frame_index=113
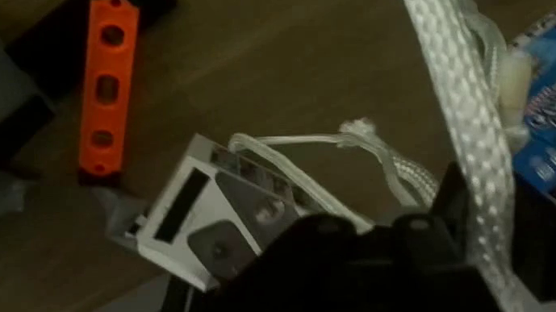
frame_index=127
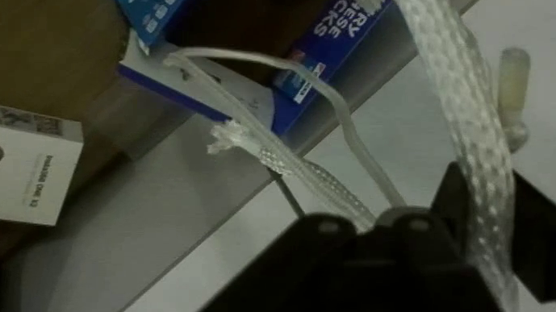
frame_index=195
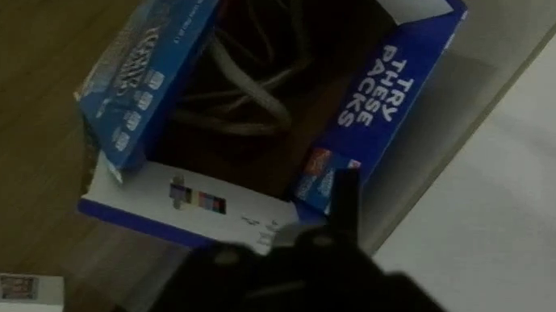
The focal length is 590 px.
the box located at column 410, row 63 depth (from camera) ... 17 inches
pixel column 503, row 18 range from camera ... 20 inches
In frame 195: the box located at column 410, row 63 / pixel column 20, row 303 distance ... 15 inches
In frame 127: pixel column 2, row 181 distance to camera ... 28 inches
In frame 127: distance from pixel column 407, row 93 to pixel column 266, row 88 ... 6 inches
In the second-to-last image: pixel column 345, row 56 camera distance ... 22 inches
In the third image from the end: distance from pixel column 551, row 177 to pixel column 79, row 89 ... 18 inches
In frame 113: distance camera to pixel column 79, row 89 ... 25 inches
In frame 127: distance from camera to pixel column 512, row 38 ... 20 inches
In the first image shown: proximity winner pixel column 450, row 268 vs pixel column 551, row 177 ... Pixel column 450, row 268
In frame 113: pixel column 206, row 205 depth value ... 24 inches
